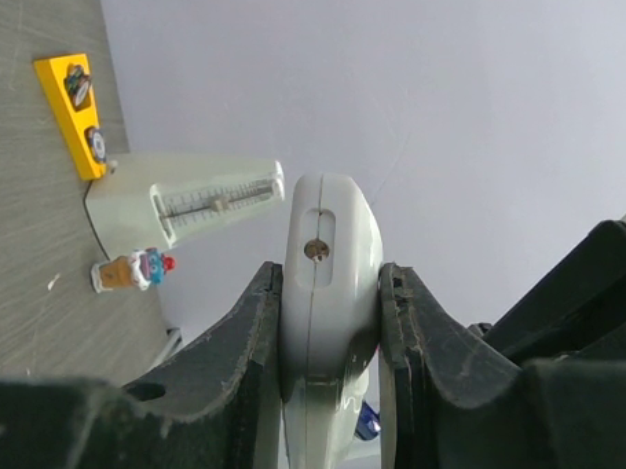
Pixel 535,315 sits 9.2 in from the camera.
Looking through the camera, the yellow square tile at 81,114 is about 23.9 in away.
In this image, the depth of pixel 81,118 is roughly 23.9 in.
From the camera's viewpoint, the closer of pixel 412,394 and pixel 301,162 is pixel 412,394.
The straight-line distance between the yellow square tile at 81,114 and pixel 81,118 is 0.2 in.
